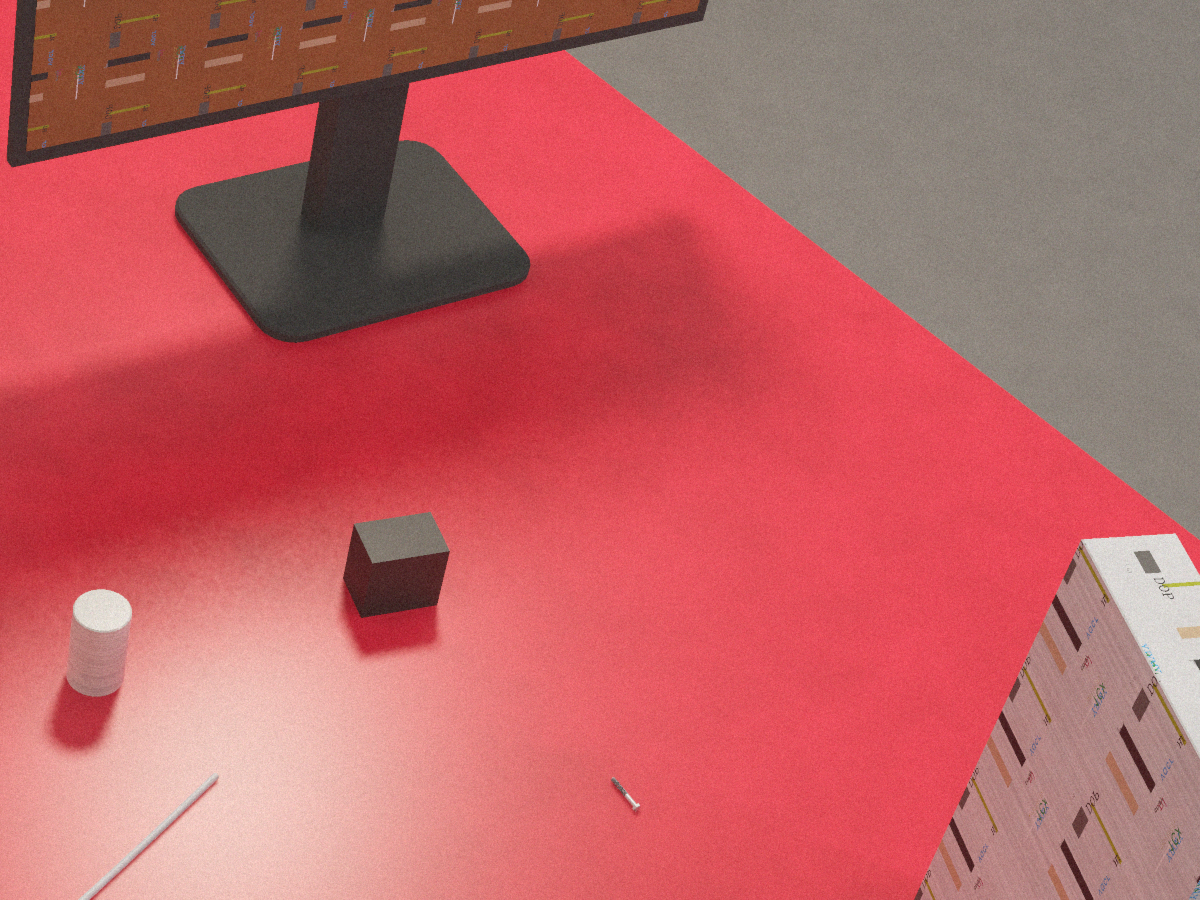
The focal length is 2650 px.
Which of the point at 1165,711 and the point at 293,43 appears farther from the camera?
the point at 293,43

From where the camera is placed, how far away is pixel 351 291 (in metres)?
1.856

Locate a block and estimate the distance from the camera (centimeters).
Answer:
(395, 564), 162.3 centimeters

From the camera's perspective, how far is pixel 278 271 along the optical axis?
1855mm

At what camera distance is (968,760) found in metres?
1.664

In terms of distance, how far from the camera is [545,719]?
1.617 meters

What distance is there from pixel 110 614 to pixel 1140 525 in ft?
2.433

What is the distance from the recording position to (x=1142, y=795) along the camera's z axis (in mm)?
1305

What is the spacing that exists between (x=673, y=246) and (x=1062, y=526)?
36.5 centimetres

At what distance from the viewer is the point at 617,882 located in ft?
5.042

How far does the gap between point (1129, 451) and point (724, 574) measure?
159.3cm

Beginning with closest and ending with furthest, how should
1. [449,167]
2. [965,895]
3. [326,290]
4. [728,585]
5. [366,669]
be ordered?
[965,895]
[366,669]
[728,585]
[326,290]
[449,167]

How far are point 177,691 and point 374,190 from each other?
18.45 inches

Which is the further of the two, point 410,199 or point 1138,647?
point 410,199

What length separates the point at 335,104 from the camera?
71.71 inches

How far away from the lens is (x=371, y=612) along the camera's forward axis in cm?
164.7

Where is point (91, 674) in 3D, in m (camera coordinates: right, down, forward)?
(-0.296, 0.131, 1.544)

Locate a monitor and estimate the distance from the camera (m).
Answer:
[353,192], 1.884 m

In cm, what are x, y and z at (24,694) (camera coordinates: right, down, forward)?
(-33.6, 14.3, 154.8)
